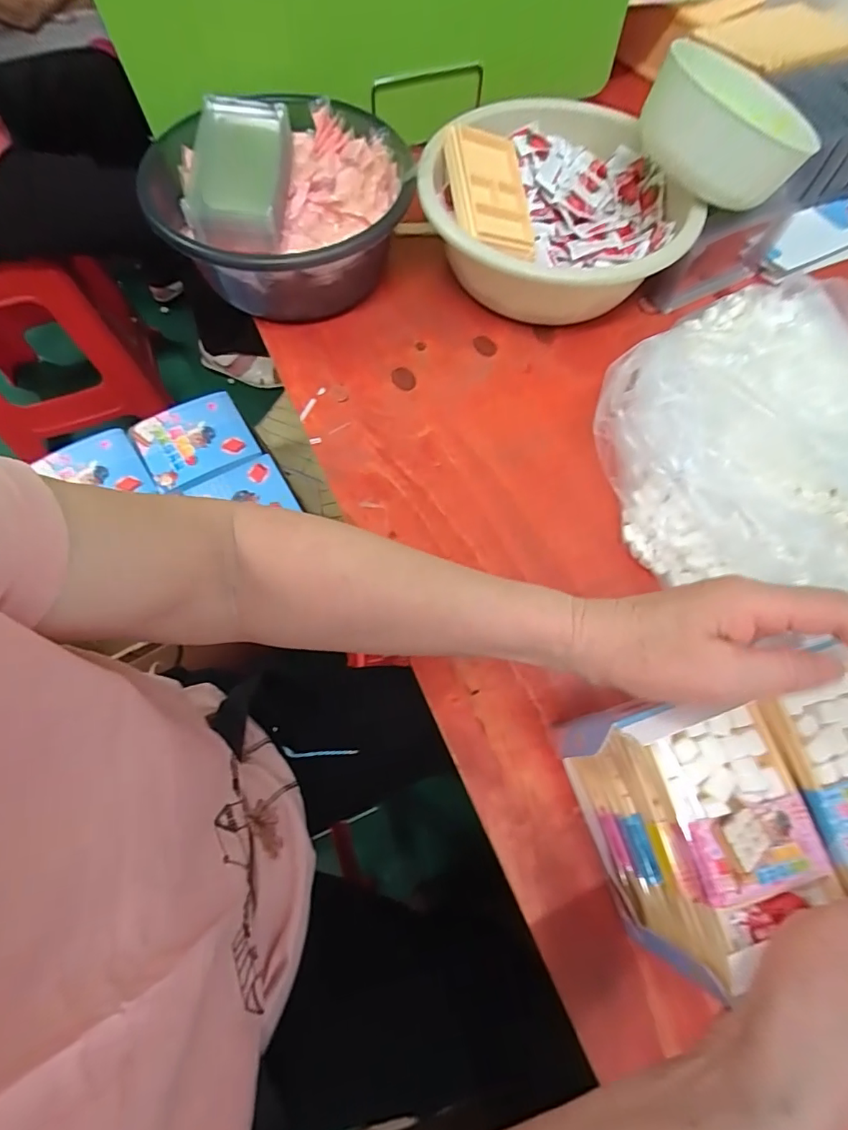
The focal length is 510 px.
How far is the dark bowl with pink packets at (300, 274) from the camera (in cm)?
53.2
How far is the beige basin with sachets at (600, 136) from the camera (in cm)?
55.5
